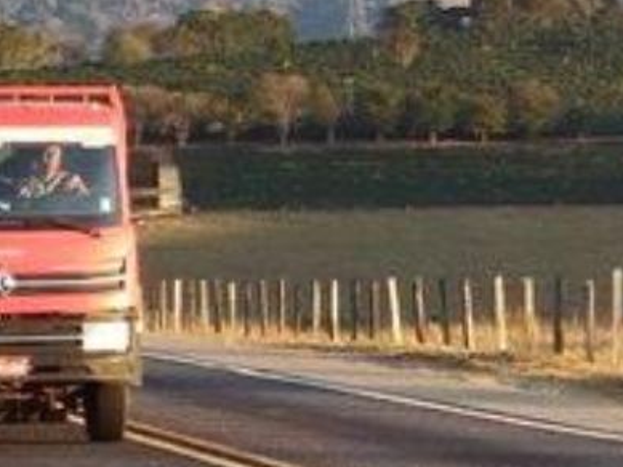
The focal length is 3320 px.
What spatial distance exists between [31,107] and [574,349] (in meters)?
20.4

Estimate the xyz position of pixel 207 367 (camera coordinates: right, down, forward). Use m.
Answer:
(-1.19, 1.52, 37.88)

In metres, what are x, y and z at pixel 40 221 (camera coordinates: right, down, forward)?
(-1.86, -0.08, 22.96)

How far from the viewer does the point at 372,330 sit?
2060 inches

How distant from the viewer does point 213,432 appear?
25.1m

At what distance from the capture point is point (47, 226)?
75.3ft

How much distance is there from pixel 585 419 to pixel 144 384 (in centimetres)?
638

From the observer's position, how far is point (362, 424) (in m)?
26.6

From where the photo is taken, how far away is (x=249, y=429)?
84.0ft

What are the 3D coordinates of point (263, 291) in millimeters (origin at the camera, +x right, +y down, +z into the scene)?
(-831, 1013, 57566)

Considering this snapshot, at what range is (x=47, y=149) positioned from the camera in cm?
2324

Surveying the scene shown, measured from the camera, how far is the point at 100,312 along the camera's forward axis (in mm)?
23078

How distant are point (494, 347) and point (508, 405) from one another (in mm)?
13539

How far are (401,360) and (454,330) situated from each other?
1077 centimetres

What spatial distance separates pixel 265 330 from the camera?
183ft

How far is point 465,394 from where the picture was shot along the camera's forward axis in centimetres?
3234
